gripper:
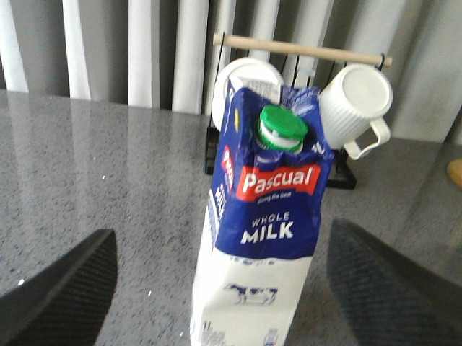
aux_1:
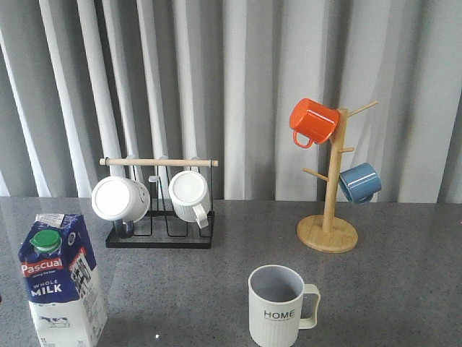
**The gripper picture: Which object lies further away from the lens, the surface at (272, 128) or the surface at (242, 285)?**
surface at (242, 285)

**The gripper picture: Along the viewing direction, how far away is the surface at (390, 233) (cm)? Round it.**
45

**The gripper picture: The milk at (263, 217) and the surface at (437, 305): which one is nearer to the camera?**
surface at (437, 305)

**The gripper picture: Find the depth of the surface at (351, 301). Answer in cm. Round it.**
10

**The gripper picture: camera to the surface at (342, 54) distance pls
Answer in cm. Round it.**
49

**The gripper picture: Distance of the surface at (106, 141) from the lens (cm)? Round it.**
55

